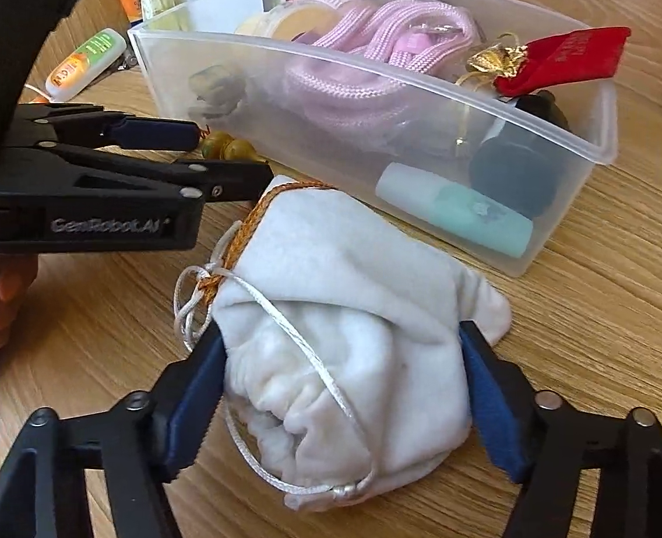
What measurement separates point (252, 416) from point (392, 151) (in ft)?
0.338

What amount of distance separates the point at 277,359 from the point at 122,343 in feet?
0.288

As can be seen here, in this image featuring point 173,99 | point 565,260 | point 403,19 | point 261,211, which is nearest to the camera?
point 261,211

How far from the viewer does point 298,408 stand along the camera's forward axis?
0.286 ft

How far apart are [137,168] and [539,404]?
14.0 cm

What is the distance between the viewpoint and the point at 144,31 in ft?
0.523

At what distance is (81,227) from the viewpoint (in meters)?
0.085

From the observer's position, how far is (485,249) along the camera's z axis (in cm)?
13.8

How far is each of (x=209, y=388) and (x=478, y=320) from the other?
9.0cm

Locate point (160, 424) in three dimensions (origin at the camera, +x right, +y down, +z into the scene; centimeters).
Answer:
(-3.8, 3.6, 7.0)

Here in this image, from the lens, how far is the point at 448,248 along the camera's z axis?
15.0 centimetres

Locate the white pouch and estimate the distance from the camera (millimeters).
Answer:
(346,317), 99 millimeters

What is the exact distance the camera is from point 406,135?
118mm

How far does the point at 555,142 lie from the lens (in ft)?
0.264

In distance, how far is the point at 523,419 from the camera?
0.227 feet

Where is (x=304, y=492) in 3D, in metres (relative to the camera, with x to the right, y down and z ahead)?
(-0.008, 0.061, 0.085)

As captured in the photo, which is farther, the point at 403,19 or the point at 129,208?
the point at 403,19

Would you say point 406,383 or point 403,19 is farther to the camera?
point 403,19
